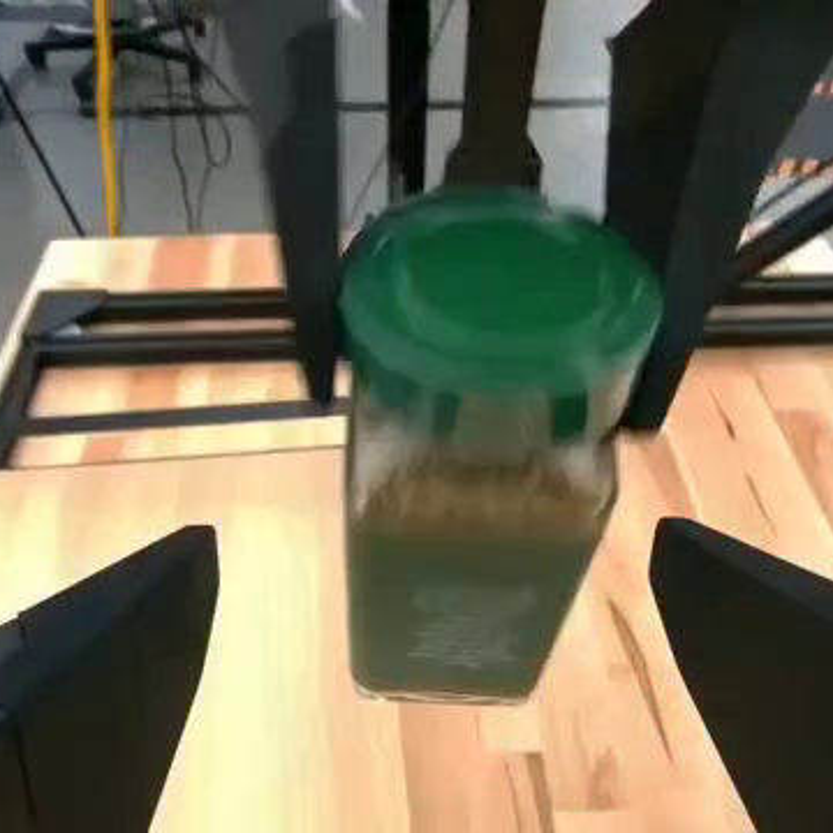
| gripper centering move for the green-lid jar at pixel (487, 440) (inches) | right 0.2 / up 0.8 |
